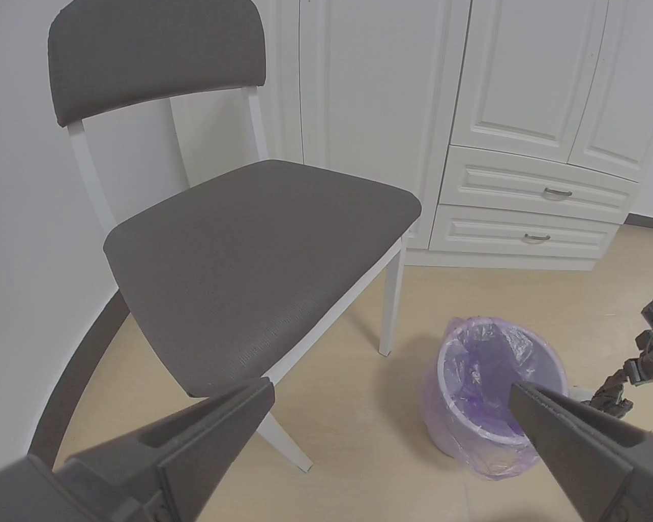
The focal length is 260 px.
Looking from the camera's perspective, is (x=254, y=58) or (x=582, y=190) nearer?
(x=254, y=58)

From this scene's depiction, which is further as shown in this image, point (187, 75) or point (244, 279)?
point (187, 75)

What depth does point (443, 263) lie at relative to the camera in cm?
88.4

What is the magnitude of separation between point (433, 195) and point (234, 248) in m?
0.621

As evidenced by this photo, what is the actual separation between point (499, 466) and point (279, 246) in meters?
0.442

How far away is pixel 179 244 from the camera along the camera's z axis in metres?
0.312

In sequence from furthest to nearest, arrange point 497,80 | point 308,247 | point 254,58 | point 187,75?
point 497,80
point 254,58
point 187,75
point 308,247

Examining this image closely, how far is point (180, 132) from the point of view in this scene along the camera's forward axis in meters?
0.718

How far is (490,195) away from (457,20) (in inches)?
19.60

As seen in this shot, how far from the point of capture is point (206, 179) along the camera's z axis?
79.7 cm

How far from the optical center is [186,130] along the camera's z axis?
27.86 inches

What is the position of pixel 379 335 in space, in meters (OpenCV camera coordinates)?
(0.140, 0.206, 0.702)

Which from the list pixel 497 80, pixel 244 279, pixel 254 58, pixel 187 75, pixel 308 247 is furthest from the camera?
pixel 497 80

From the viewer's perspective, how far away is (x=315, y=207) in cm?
36.2

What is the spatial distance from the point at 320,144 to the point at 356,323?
50.8 cm

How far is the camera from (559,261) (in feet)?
2.546

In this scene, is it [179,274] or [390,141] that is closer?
[179,274]

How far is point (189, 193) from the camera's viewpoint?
432 mm

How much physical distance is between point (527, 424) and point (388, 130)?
0.701m

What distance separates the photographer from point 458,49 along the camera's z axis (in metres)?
0.462

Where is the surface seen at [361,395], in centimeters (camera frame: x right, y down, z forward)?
(7.1, 31.5, 57.5)

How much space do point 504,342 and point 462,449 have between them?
0.668 feet

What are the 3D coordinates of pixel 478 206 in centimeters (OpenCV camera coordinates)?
(46.3, -17.2, 71.0)
